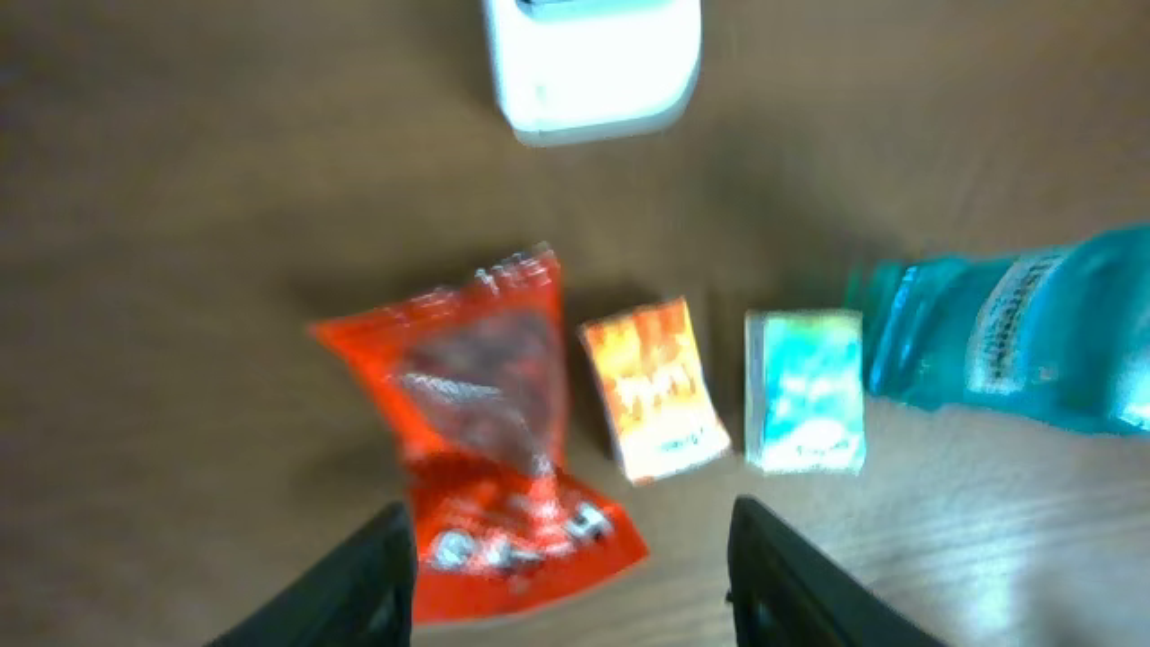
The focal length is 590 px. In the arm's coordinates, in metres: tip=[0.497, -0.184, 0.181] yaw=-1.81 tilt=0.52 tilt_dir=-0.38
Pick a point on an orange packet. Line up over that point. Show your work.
Orange packet: at (640, 347)
Spot straight below the gripper: (542, 425)
Error right in the image ≈ 0.043 m
Error up in the image ≈ 0.034 m
Image right, in the arm's axes = (cos(yaw), sin(yaw)) = (cos(-1.81), sin(-1.81)) = (-0.237, -0.972)
Image up, in the arm's axes = (-sin(yaw), cos(yaw)) = (0.972, -0.237)
Move = error right * image right + error up * image up = 0.043 * (-0.237, -0.972) + 0.034 * (0.972, -0.237) = (0.023, -0.050) m
Goal = tip + move = (0.497, -0.184) + (0.023, -0.050) = (0.520, -0.234) m
Distance to move = sqrt(0.023^2 + (-0.050)^2) = 0.055 m
Already lined up (within 0.02 m)? 0.055 >= 0.02, so no
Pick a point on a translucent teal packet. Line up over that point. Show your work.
Translucent teal packet: at (804, 344)
Spot straight below the gripper: (542, 425)
Error right in the image ≈ 0.121 m
Error up in the image ≈ 0.038 m
Image right, in the arm's axes = (cos(yaw), sin(yaw)) = (cos(-1.81), sin(-1.81)) = (-0.237, -0.972)
Image up, in the arm's axes = (-sin(yaw), cos(yaw)) = (0.972, -0.237)
Move = error right * image right + error up * image up = 0.121 * (-0.237, -0.972) + 0.038 * (0.972, -0.237) = (0.008, -0.127) m
Goal = tip + move = (0.497, -0.184) + (0.008, -0.127) = (0.505, -0.311) m
Distance to move = sqrt(0.008^2 + (-0.127)^2) = 0.127 m
Already lined up (within 0.02 m)? 0.127 >= 0.02, so no
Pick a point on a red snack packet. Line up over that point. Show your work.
Red snack packet: at (453, 353)
Spot straight below the gripper: (542, 425)
Error right in the image ≈ -0.038 m
Error up in the image ≈ 0.031 m
Image right, in the arm's axes = (cos(yaw), sin(yaw)) = (cos(-1.81), sin(-1.81)) = (-0.237, -0.972)
Image up, in the arm's axes = (-sin(yaw), cos(yaw)) = (0.972, -0.237)
Move = error right * image right + error up * image up = -0.038 * (-0.237, -0.972) + 0.031 * (0.972, -0.237) = (0.039, 0.030) m
Goal = tip + move = (0.497, -0.184) + (0.039, 0.030) = (0.536, -0.154) m
Distance to move = sqrt(0.039^2 + 0.030^2) = 0.049 m
Already lined up (within 0.02 m)? 0.049 >= 0.02, so no
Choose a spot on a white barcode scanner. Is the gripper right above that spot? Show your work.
White barcode scanner: at (593, 56)
Spot straight below the gripper: (542, 425)
Error right in the image ≈ 0.017 m
Error up in the image ≈ 0.154 m
Image right, in the arm's axes = (cos(yaw), sin(yaw)) = (cos(-1.81), sin(-1.81)) = (-0.237, -0.972)
Image up, in the arm's axes = (-sin(yaw), cos(yaw)) = (0.972, -0.237)
Move = error right * image right + error up * image up = 0.017 * (-0.237, -0.972) + 0.154 * (0.972, -0.237) = (0.146, -0.053) m
Goal = tip + move = (0.497, -0.184) + (0.146, -0.053) = (0.643, -0.237) m
Distance to move = sqrt(0.146^2 + (-0.053)^2) = 0.155 m
Lined up (within 0.02 m)? 0.155 >= 0.02, so no
